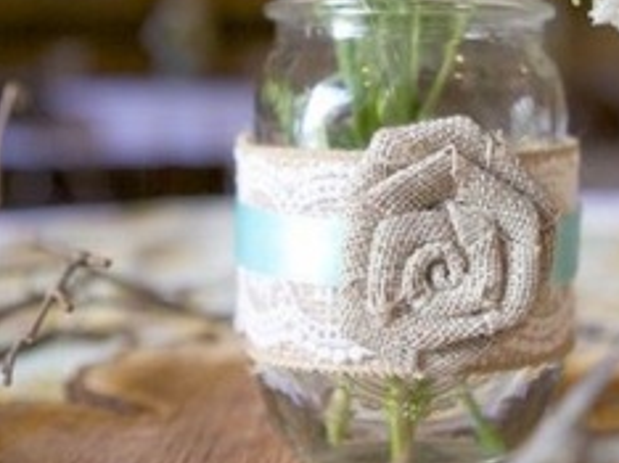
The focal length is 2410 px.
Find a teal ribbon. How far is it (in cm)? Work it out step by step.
Pixel: (326, 247)
Edges: (236, 244), (577, 250)
Apparent size = sqrt((577 - 236)^2 + (250 - 244)^2) = 341 px
True size ≈ 8.5 cm
Depth = focal length * true size / apparent size = 2410 * 8.5 / 341 = 60.1 cm
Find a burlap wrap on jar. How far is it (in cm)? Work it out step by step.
Pixel: (408, 252)
Edges: (239, 260), (575, 244)
Apparent size = sqrt((575 - 239)^2 + (260 - 244)^2) = 336 px
True size ≈ 8.1 cm
Depth = focal length * true size / apparent size = 2410 * 8.1 / 336 = 58.1 cm
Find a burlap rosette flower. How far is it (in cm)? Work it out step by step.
Pixel: (443, 247)
Edges: (413, 374), (469, 120)
Apparent size = sqrt((469 - 413)^2 + (374 - 120)^2) = 260 px
True size ≈ 6.2 cm
Depth = focal length * true size / apparent size = 2410 * 6.2 / 260 = 57.5 cm
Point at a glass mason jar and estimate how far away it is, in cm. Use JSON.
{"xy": [411, 212], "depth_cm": 57.4}
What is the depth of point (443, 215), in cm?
57.5
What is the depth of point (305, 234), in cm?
59.4
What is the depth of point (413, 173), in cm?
57.0
